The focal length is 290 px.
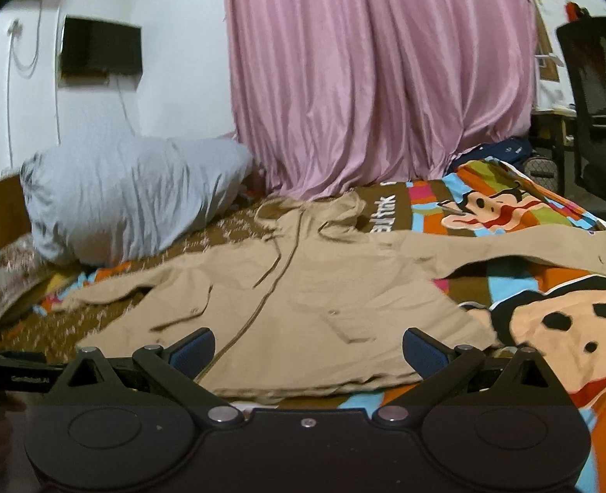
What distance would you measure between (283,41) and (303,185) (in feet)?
2.598

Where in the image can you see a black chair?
(588, 101)

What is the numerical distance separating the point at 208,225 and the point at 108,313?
615 millimetres

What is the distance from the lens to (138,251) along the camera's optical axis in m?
0.868

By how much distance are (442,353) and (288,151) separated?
1.403m

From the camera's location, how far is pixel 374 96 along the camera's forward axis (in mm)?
1172

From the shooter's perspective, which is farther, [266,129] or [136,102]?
[136,102]

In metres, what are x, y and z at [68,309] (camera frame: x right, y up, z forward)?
(-0.625, -0.157, 0.566)

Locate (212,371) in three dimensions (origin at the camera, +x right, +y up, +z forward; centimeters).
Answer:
(-10.4, -14.0, 29.5)

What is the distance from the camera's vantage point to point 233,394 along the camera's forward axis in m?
0.250

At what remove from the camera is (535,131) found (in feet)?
3.217

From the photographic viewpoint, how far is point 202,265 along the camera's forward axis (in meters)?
0.674

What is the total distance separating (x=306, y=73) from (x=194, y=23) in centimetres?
101.3

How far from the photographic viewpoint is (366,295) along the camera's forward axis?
42.4cm

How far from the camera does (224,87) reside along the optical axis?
1492 millimetres

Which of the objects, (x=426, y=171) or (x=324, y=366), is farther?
(x=426, y=171)

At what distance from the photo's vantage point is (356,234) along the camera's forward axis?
66.9 centimetres

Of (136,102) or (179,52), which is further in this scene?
(136,102)
